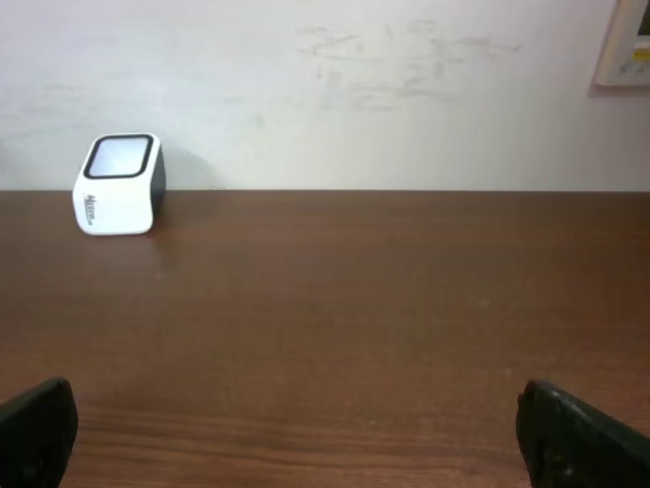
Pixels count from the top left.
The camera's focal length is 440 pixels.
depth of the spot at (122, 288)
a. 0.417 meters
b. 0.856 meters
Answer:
a
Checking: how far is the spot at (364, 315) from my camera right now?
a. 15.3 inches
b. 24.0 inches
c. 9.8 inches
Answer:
a
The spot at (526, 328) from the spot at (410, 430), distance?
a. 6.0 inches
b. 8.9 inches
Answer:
a
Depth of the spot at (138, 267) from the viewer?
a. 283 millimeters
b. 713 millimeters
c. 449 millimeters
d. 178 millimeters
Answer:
c
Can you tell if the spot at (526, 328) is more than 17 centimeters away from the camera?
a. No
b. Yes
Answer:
b
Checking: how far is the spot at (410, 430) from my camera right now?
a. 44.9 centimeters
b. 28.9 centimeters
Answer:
b
